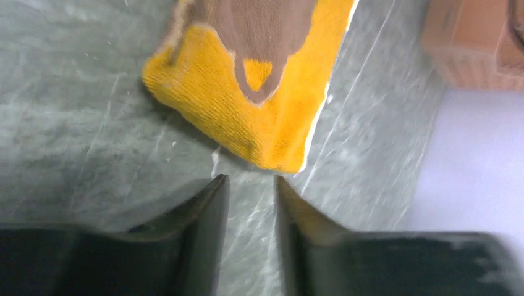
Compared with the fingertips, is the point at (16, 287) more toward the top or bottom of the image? Bottom.
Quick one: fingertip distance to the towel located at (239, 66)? Around 6.2 cm.
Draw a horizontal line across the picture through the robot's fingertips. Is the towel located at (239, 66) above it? Yes.
